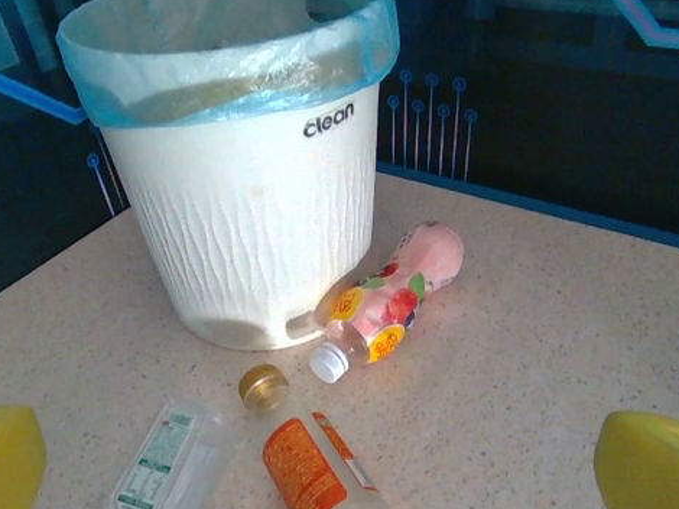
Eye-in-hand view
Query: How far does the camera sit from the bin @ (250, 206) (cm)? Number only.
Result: 43.3
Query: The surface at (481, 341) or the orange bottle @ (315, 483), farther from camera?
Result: surface at (481, 341)
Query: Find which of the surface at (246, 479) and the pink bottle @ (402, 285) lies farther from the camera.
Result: pink bottle @ (402, 285)
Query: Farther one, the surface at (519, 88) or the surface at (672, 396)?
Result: surface at (519, 88)
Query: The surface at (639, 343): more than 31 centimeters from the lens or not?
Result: Yes
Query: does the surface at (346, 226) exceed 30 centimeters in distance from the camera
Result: Yes
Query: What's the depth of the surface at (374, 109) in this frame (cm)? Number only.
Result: 47.1
